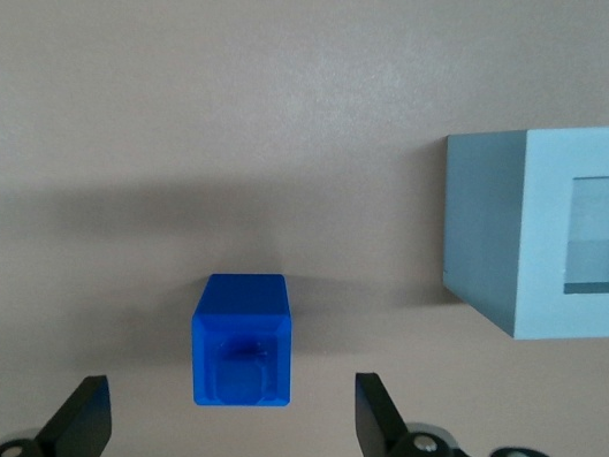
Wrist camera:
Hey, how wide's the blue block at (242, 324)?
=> 0.044 m
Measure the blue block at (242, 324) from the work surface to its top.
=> 0.080 m
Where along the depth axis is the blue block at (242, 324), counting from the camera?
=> 0.201 m
